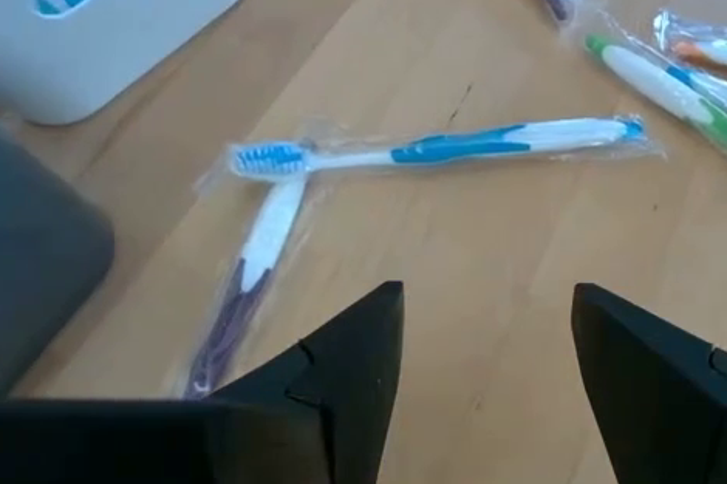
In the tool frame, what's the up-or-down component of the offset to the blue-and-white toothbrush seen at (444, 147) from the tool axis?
Up by 9 millimeters

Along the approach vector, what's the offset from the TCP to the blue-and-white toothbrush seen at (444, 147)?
118 millimeters

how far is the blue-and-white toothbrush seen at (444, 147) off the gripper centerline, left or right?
Left by 9 millimeters

